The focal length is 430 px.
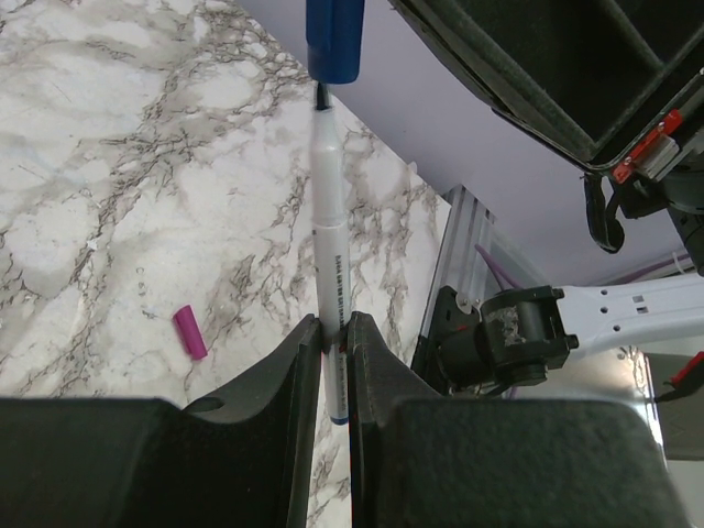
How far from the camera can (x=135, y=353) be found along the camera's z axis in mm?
304

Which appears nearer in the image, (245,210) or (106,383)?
(106,383)

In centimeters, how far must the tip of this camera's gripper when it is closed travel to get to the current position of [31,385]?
22.8

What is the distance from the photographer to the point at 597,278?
2.472 feet

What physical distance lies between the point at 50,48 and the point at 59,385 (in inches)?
10.98

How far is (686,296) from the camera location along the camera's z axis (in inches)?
14.42

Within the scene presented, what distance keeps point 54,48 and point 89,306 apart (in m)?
0.229

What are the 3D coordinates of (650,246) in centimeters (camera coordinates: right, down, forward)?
(46.7, -3.6, 67.7)

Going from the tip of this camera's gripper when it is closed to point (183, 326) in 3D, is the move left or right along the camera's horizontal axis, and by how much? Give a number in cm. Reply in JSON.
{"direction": "left", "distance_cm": 12.4}

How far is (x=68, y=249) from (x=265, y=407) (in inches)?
11.93

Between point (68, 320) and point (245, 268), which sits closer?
point (68, 320)

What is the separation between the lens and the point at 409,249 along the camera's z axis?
55.1cm

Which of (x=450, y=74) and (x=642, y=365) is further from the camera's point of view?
(x=642, y=365)

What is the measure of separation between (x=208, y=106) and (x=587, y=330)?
0.421 meters

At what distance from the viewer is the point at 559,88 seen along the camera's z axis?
3.82 inches

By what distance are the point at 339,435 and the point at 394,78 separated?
1.513 ft

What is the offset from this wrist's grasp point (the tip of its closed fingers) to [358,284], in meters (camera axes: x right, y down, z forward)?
(0.009, -0.003, 0.319)

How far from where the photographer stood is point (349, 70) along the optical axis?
0.088 metres

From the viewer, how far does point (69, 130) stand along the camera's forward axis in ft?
1.108

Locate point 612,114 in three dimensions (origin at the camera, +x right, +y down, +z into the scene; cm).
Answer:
(6.1, -3.7, 10.2)

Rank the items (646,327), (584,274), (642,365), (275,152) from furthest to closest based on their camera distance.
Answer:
1. (642,365)
2. (584,274)
3. (275,152)
4. (646,327)

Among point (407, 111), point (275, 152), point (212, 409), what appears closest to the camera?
point (212, 409)

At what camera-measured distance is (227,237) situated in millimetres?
390

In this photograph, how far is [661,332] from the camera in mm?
367

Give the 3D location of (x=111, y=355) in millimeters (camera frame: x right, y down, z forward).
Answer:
(-168, 59, 294)

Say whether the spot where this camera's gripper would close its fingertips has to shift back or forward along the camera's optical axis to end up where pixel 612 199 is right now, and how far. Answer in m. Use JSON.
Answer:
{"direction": "forward", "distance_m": 0.073}

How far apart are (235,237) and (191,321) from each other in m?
0.098
